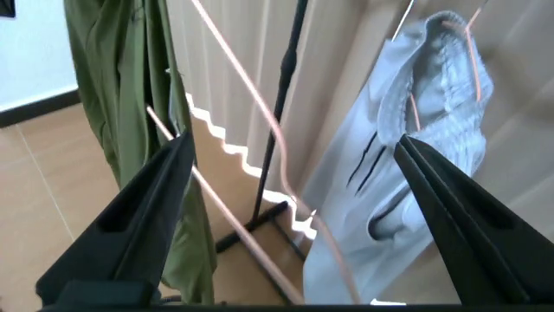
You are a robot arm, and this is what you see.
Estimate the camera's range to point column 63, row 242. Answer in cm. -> 111 cm
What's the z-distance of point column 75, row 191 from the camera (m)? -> 1.24 m
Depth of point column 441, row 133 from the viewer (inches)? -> 12 in
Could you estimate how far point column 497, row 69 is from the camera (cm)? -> 47 cm
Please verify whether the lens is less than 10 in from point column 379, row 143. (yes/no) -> No
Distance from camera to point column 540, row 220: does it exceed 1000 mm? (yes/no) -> No
